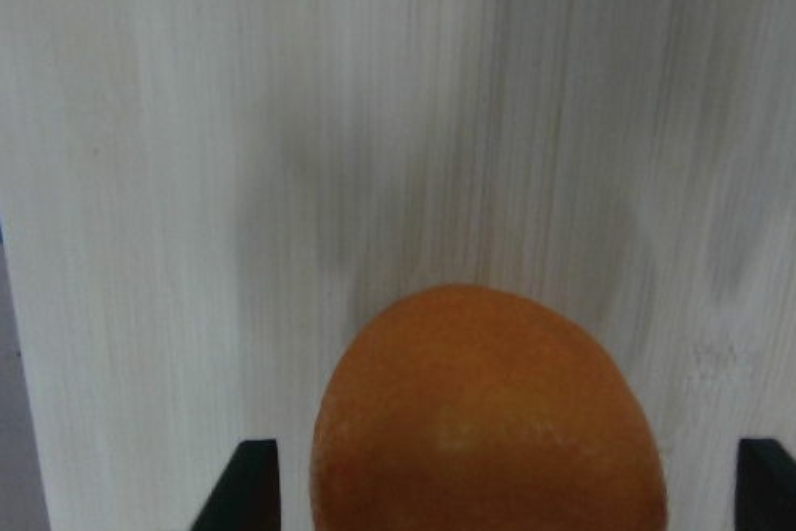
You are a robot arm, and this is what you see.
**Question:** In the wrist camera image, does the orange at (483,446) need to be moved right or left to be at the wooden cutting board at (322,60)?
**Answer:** Left

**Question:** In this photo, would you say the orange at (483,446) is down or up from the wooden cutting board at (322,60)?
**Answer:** Down

